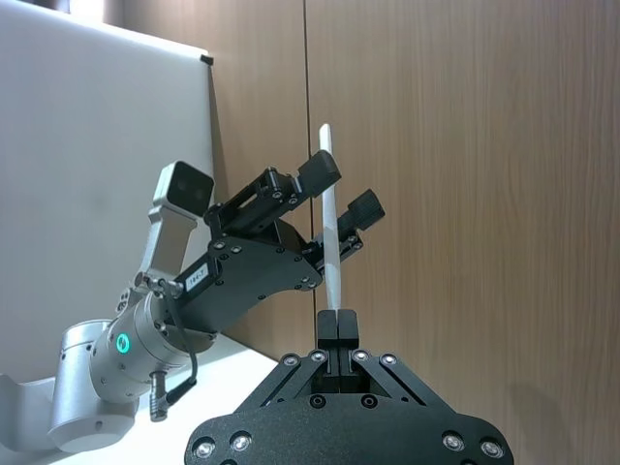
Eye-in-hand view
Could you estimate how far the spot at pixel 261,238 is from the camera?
21 centimeters

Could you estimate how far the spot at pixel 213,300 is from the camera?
23 centimeters

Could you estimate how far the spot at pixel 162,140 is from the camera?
82 centimeters

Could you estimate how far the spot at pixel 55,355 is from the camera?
71 centimeters

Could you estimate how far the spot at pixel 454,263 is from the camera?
47 centimeters

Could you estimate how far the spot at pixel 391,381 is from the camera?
14 centimeters

